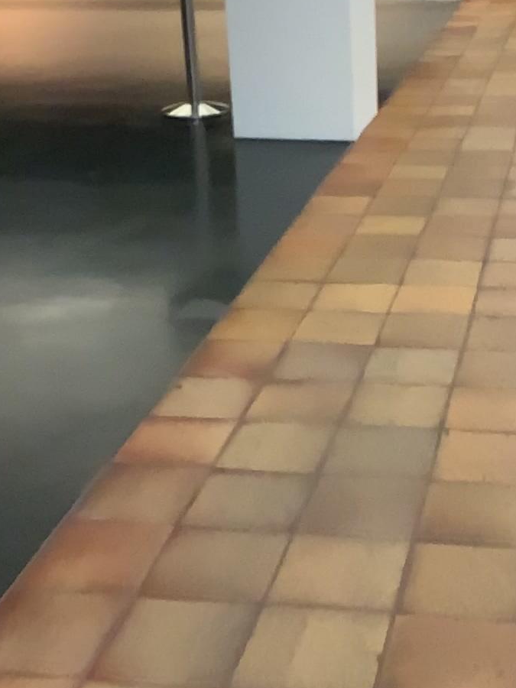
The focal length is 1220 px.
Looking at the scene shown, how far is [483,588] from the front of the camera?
230 cm

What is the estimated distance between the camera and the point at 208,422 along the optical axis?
3022 millimetres

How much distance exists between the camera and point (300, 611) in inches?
89.7

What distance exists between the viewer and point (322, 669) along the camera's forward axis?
212 cm

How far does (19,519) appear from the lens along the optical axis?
105 inches

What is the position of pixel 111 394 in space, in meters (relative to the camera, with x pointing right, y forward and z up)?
(-0.38, 3.21, -0.13)

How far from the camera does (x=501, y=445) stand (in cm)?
281

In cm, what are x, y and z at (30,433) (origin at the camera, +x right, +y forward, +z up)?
(-54, 302, -21)

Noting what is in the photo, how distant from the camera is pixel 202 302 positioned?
3780mm

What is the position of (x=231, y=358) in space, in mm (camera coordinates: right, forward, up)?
(-71, 3362, -41)

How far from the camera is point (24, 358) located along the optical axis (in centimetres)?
345

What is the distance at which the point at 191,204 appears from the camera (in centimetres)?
479

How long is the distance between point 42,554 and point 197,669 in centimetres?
52
